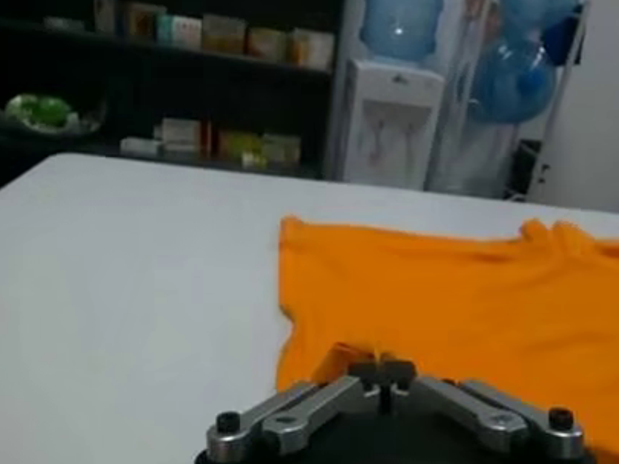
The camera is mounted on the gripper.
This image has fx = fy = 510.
- what depth is point (193, 132) at
No need to be exact. Tell me briefly.
- The depth is 1.9 metres.
- Which is nearer in depth, point (558, 396) or point (298, 141)? Tell me briefly.
- That's point (558, 396).
- When you look at this photo, can you tell me which of the two, point (170, 127) or point (63, 432), is positioned farther away from the camera that took it? Tell me briefly.
- Point (170, 127), I'd say.
- Estimate depth: point (392, 70). No need to be exact. Tell me briefly.
- Approximately 1.6 metres.
- I want to know how far point (618, 9) is from the camera. No need to be exact. Tell me briefly.
- Its depth is about 1.9 metres.
- How far is point (558, 396) to point (298, 141)? No need to be exact. Tell me briefly.
- I get 1.7 metres.
